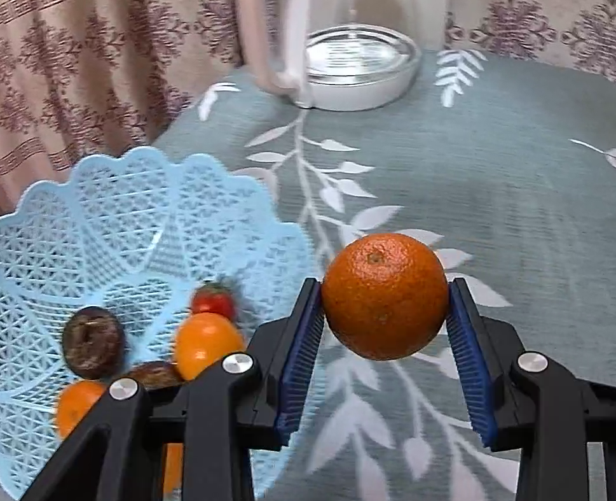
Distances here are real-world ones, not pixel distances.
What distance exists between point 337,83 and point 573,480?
0.366m

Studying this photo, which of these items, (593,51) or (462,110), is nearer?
(462,110)

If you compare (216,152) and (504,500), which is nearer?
(504,500)

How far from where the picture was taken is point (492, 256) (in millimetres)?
233

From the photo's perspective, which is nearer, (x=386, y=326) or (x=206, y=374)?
(x=206, y=374)

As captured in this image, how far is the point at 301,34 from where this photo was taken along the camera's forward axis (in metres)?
0.316

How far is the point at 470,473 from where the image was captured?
0.507ft

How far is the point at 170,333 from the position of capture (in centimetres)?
21.7

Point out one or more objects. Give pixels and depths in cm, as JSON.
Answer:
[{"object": "light blue lattice basket", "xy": [87, 214], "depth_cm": 23.1}, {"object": "white handle", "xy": [302, 13], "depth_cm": 30.1}, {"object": "red tomato", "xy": [212, 302], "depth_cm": 20.4}]

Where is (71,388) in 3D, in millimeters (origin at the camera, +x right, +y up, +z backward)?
(-120, -72, -161)

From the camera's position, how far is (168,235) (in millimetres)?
244

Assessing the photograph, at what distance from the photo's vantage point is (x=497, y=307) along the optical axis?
210 mm

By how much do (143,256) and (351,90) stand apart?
243 mm

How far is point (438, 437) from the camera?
170mm

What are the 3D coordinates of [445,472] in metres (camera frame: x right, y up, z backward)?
(0.059, -0.109, -0.158)

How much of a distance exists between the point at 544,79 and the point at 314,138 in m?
0.297

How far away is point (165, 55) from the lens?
0.567 m
